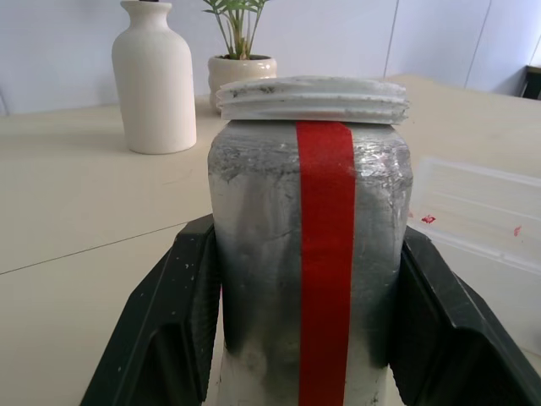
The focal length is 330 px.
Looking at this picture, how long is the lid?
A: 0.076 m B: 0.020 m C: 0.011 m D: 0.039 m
D
